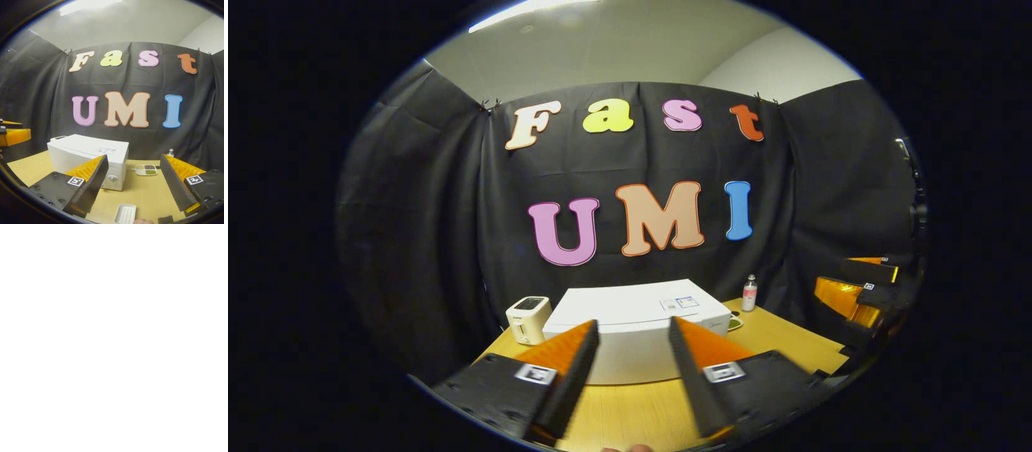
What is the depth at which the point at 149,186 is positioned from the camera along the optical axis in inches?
15.64

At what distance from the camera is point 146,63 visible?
2.516ft

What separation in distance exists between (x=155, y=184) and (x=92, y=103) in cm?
83.3

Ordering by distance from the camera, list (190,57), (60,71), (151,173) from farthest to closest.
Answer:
(60,71), (190,57), (151,173)

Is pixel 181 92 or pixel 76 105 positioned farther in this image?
pixel 76 105

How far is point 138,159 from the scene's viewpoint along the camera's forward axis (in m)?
0.767

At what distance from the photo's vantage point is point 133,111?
2.558 ft

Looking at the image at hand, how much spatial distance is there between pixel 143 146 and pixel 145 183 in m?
0.379

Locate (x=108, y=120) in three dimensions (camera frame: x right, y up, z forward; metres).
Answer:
(-0.034, -0.083, 0.824)

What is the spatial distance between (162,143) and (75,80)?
104.1 cm

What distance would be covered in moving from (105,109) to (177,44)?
180.9cm

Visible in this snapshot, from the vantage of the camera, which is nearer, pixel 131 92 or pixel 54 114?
pixel 131 92

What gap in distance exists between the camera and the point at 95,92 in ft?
2.799

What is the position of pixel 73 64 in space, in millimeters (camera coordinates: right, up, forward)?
(-472, 588, 938)

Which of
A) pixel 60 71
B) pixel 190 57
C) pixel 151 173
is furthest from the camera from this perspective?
pixel 60 71

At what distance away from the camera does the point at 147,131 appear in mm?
751

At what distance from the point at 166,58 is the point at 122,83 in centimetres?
51.6

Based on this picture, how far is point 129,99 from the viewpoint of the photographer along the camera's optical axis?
79.1cm

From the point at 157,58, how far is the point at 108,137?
0.944 metres

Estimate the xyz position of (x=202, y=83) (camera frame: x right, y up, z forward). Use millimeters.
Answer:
(813, 319, 590)

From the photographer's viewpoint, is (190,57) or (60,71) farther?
(60,71)

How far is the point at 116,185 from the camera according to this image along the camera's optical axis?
365mm

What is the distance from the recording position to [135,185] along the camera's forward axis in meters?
0.425
